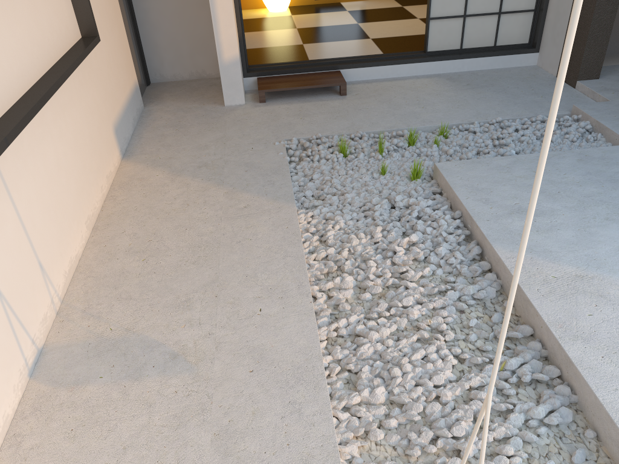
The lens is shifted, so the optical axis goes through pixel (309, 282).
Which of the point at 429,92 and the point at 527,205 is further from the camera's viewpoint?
the point at 429,92

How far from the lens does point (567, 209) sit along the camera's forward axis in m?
2.60

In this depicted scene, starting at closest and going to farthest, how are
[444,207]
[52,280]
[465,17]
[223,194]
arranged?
[52,280] → [444,207] → [223,194] → [465,17]

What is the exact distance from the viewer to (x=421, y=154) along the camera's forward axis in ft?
11.0

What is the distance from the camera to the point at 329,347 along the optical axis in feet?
6.85

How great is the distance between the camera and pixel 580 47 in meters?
4.02

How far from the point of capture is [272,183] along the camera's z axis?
3.12 metres

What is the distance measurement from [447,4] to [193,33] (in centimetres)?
216

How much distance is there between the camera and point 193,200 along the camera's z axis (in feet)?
9.84

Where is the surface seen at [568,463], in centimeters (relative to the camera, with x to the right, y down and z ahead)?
(79, 55, 163)

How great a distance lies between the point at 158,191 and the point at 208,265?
2.87 feet

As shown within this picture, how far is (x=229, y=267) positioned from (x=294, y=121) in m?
1.82

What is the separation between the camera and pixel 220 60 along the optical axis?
4.03 m

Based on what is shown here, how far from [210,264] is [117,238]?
58cm

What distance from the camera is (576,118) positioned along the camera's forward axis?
11.9ft

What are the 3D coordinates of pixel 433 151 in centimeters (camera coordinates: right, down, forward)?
(78, -82, 335)

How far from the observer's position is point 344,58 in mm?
4611

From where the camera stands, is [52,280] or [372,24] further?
[372,24]

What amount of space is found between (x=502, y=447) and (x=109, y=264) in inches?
74.1

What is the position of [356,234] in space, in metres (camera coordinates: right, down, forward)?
(0.23, -0.24, 2.67)

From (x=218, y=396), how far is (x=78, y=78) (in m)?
2.00

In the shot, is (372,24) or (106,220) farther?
(372,24)

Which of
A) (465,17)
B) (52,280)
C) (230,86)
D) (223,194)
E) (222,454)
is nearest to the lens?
(222,454)
